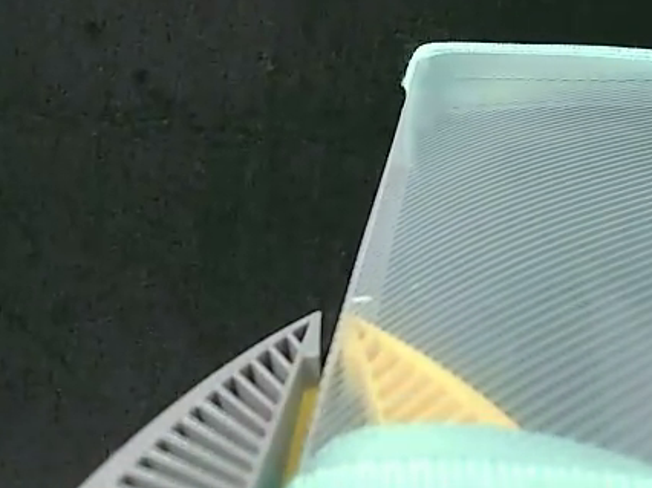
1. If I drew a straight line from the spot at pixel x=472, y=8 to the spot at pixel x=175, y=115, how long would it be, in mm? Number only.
108
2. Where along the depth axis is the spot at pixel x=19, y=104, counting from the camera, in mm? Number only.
251
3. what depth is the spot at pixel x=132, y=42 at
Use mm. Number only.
246
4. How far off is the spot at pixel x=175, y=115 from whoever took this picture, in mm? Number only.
244
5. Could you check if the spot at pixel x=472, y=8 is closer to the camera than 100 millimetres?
No
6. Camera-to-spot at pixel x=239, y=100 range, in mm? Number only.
241
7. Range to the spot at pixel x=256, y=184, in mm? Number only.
240
